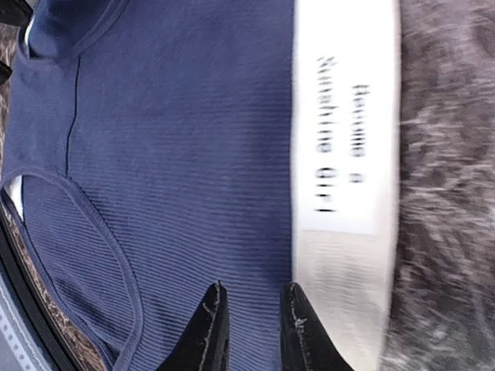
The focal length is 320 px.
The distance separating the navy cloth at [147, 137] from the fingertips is 8.3 centimetres.
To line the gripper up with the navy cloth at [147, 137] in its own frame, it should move 4.5 centimetres left and 3.5 centimetres up.
